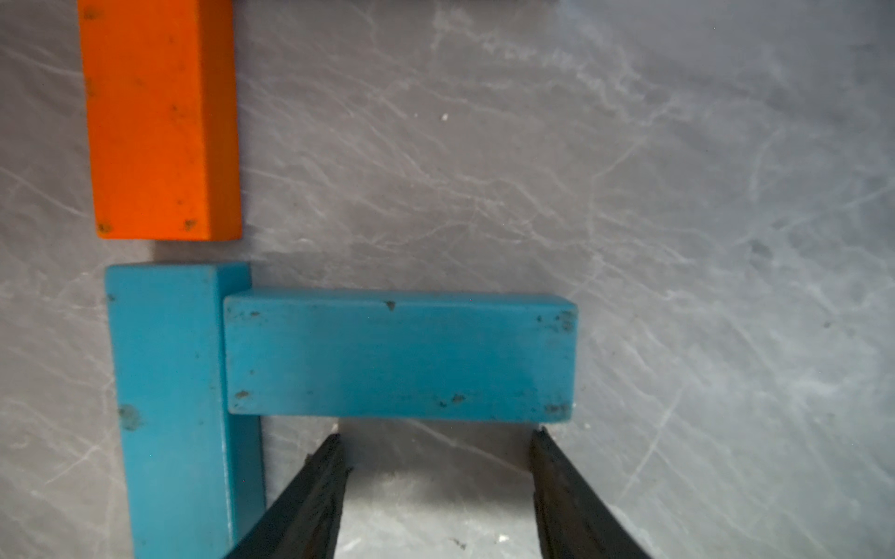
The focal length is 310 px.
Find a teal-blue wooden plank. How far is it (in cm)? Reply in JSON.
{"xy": [346, 354], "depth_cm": 8.0}
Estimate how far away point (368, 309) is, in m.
0.08
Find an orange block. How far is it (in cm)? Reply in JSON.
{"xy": [156, 47], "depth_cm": 7.4}
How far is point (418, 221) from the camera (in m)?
0.09
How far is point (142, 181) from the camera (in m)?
0.08
